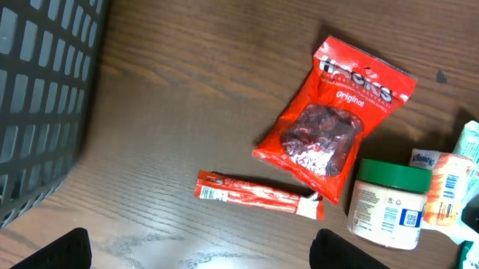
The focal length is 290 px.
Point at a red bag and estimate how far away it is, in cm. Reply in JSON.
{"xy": [357, 88], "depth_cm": 31.3}
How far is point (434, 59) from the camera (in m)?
0.336
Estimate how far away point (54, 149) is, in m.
0.277
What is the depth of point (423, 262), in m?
0.351
